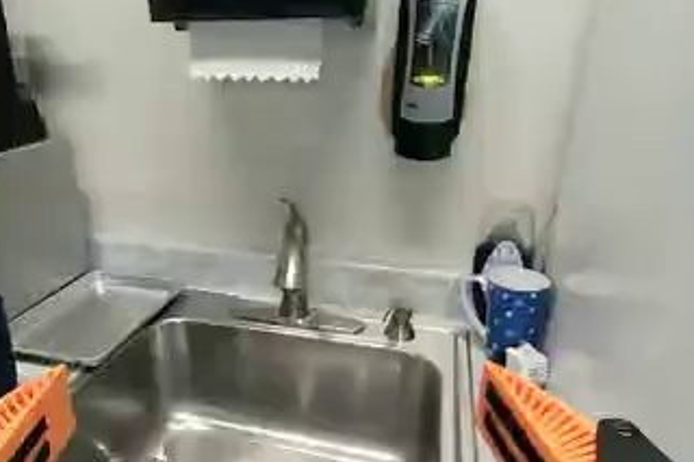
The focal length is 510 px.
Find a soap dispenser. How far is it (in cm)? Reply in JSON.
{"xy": [434, 55], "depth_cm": 73.3}
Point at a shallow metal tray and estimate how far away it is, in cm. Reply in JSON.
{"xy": [94, 315], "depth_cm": 98.7}
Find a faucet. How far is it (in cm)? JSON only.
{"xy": [298, 263], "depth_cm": 90.3}
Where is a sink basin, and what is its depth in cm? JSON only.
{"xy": [250, 426], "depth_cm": 95.8}
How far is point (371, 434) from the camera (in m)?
0.899
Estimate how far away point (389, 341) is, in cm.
88.4
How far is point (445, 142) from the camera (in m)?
0.783
